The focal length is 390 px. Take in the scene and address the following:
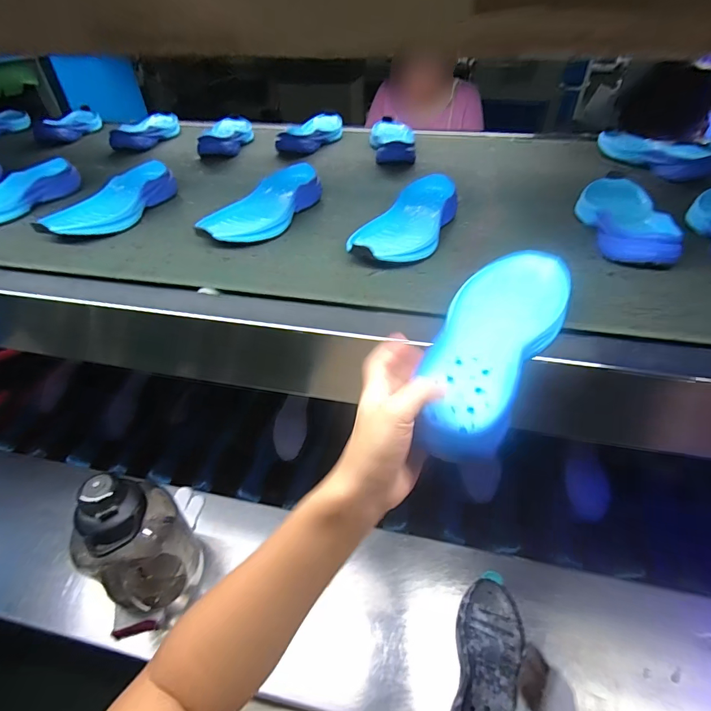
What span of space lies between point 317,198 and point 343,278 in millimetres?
227

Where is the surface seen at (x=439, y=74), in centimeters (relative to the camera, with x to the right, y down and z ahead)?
(25.1, -84.2, 118.2)

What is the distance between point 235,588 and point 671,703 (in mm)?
586

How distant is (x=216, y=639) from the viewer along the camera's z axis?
0.835 ft

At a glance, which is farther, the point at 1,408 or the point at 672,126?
the point at 672,126

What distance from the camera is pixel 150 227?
1.811 feet

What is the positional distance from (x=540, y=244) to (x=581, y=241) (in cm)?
5.0

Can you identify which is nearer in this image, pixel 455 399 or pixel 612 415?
pixel 455 399

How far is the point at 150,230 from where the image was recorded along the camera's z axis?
543mm

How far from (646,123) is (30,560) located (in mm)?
1534

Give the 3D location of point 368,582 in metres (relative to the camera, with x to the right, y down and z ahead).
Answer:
(0.029, 0.504, 0.874)

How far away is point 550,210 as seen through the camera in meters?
0.577

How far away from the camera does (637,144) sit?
730 millimetres

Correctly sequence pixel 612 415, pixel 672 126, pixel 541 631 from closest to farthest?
pixel 541 631
pixel 612 415
pixel 672 126

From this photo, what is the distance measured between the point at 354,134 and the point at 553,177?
442 millimetres

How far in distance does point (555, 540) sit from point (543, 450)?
0.505 feet

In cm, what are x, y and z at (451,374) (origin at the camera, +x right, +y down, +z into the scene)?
(7.6, 1.5, 31.2)

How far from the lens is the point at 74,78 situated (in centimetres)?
98.8

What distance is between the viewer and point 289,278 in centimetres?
44.9

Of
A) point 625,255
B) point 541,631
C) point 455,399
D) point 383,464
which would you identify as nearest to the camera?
point 383,464

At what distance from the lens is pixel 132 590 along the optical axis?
516 mm

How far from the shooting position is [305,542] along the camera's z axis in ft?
0.836

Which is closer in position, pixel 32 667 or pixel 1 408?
pixel 1 408
